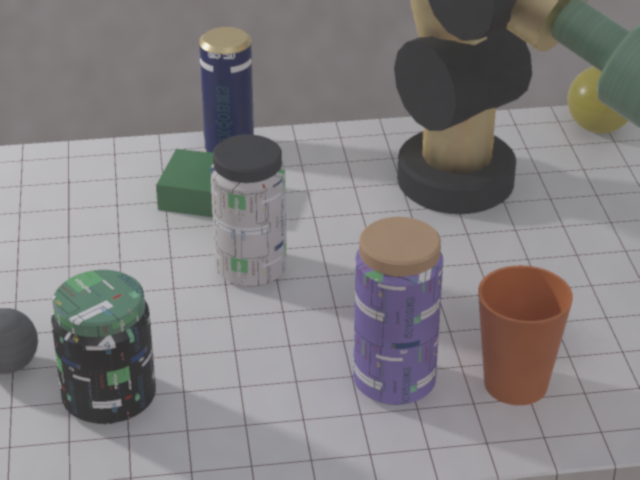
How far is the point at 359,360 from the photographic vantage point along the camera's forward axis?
1239 mm

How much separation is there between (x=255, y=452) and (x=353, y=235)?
1.034ft

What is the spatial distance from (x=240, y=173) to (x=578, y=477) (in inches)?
15.41

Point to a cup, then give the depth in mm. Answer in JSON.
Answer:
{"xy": [519, 343], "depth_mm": 1201}

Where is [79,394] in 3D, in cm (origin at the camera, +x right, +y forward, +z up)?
(-19.7, 121.0, -12.6)

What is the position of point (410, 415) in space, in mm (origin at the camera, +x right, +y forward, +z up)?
(76, 1241, -147)

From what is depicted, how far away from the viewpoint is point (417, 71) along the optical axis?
1425 mm

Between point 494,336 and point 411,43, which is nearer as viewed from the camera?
point 494,336

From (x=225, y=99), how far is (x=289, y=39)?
1.416 feet

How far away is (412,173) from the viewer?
1.48 metres

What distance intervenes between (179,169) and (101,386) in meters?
0.35

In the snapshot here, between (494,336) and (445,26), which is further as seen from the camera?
(445,26)

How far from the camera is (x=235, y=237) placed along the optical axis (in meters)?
1.35

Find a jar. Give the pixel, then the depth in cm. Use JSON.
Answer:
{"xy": [103, 346], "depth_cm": 117.6}

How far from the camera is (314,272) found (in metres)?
1.40

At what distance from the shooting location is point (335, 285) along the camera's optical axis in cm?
138.6

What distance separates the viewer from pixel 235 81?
4.930ft

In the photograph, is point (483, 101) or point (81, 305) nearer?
point (81, 305)

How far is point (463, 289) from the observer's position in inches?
54.38
